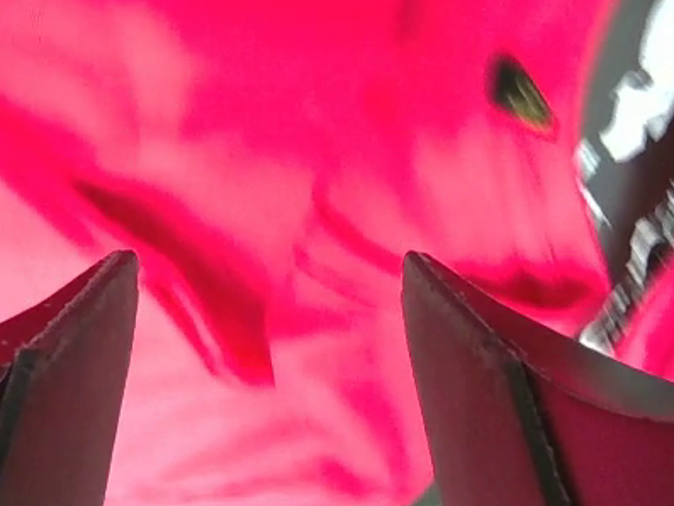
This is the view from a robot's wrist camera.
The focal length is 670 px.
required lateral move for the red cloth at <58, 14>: left
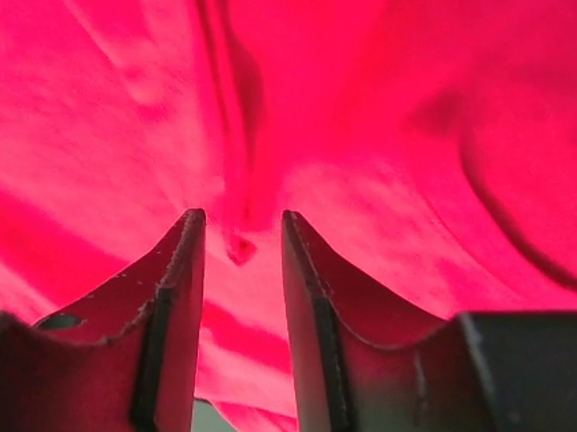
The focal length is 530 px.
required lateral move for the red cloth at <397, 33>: right
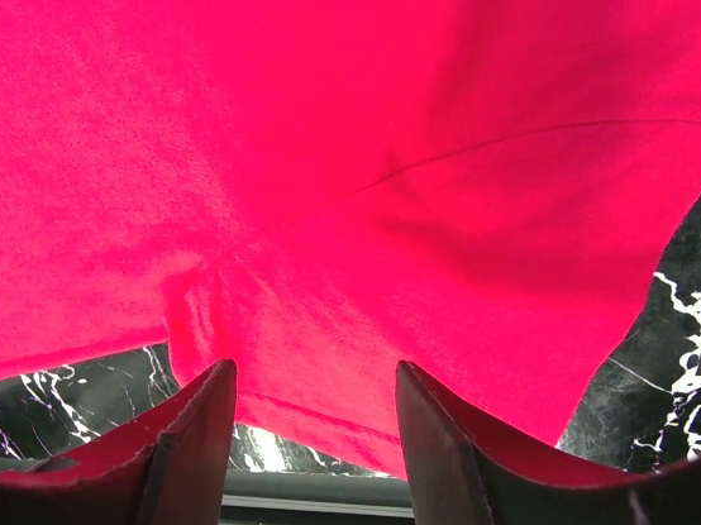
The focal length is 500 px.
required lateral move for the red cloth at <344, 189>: right
